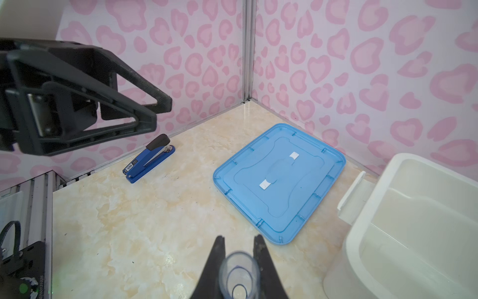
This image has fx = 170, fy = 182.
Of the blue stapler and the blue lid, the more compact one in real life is the blue stapler.
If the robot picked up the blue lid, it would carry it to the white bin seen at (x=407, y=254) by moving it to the right in the frame.
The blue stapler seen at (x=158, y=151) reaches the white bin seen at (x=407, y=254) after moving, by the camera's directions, 56.7 cm right, 18.9 cm down and 16.6 cm back.
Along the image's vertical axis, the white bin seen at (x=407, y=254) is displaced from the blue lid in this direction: down.
